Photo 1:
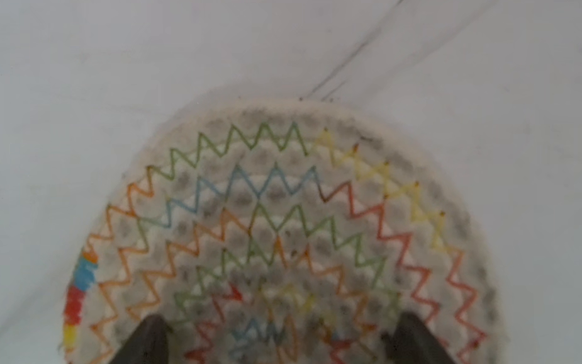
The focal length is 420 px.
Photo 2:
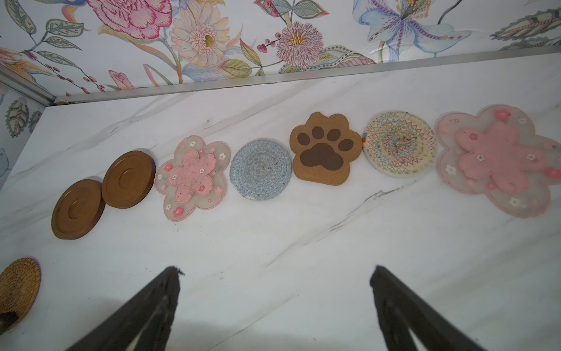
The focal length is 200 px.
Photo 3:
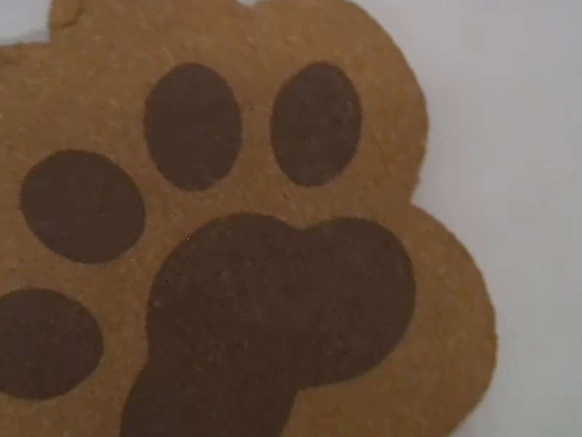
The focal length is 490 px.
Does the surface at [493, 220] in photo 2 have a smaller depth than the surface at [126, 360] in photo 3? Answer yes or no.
no
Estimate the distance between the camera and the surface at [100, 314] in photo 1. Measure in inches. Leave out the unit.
4.2
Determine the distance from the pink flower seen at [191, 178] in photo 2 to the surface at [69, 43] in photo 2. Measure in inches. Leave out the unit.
15.5
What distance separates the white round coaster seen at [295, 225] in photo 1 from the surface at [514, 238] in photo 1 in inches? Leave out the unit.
2.1
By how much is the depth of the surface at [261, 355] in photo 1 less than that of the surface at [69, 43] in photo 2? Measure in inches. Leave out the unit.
12.4
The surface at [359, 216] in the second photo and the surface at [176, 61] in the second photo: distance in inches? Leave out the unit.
18.5
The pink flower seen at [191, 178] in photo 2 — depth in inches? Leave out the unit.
14.2
